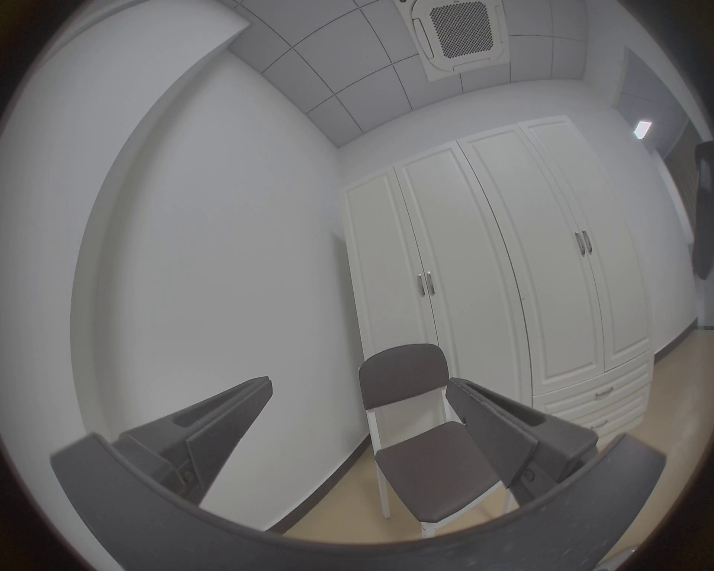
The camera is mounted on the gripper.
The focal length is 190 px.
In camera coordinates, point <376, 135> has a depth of 5.8 feet.
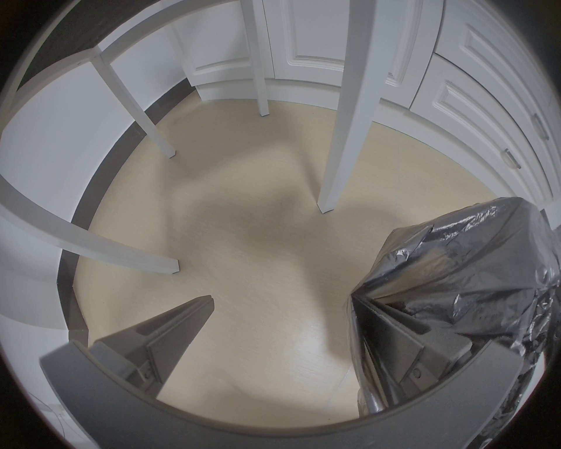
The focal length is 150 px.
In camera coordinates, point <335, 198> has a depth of 0.8 feet.
